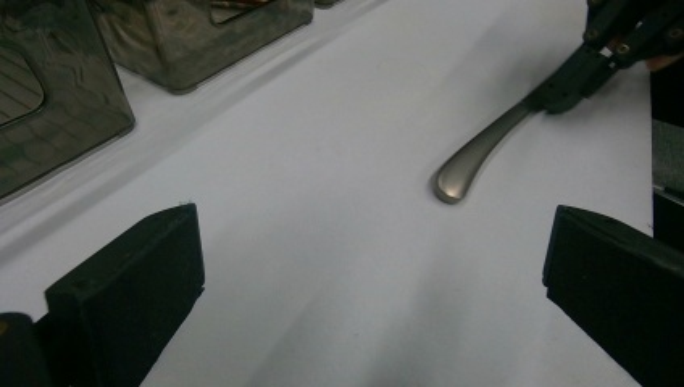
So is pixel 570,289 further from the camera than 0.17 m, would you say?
no
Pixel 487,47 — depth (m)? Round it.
0.30 m
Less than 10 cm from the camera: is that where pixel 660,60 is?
no
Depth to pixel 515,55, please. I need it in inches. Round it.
12 in
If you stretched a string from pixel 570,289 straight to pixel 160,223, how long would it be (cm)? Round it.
9 cm
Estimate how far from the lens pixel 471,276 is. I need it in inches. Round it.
6 in
